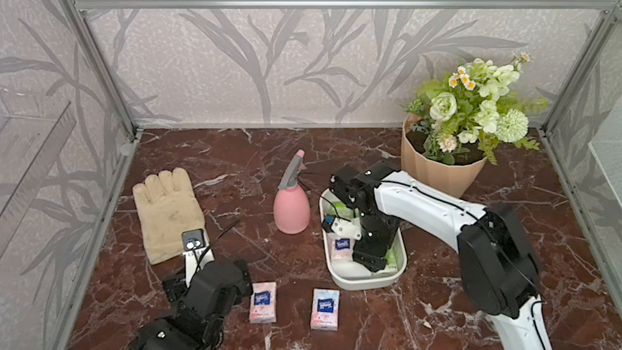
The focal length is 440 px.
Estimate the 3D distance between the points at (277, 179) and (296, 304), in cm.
33.5
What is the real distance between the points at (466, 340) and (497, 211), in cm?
40.1
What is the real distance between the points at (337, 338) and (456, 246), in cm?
40.4
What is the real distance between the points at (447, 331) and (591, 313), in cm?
30.0
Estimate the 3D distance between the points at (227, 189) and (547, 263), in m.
0.76
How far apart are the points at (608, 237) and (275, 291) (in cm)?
79.2
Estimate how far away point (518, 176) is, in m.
1.13
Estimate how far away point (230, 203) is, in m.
1.07
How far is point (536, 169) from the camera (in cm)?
114.0
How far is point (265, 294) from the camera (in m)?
0.89
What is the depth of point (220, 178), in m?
1.12
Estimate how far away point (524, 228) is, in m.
1.02
